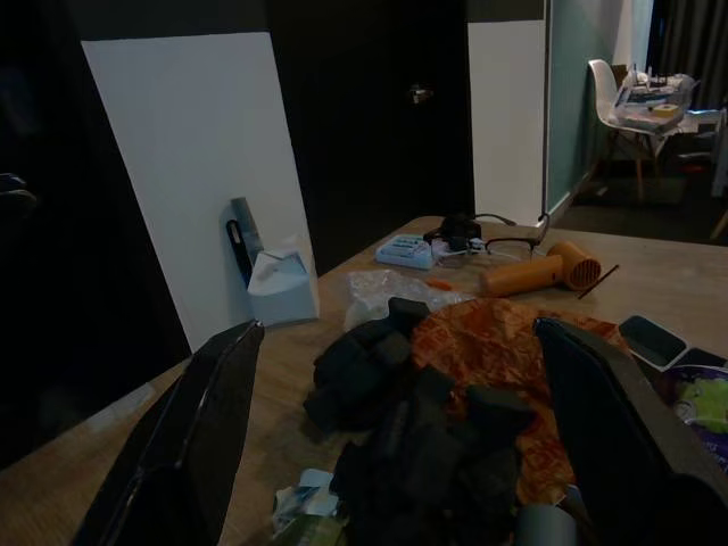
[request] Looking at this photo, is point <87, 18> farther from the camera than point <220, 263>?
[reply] no
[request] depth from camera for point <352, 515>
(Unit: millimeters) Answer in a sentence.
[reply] Along the camera's viewing axis, point <352, 515> is 227 mm out.
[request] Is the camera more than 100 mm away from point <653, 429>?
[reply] no
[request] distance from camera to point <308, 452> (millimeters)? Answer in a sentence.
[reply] From where the picture was taken, point <308, 452> is about 325 mm away.
